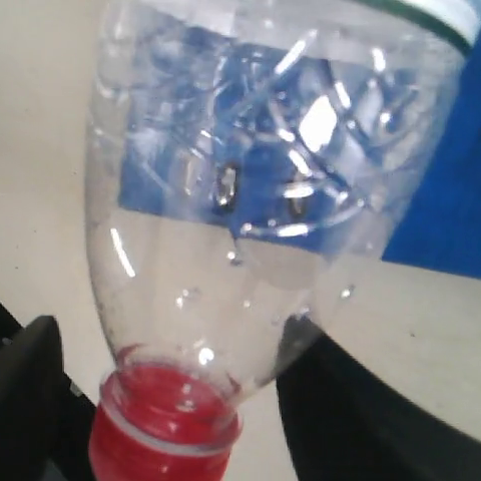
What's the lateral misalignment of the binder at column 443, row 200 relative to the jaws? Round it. 6 cm right.
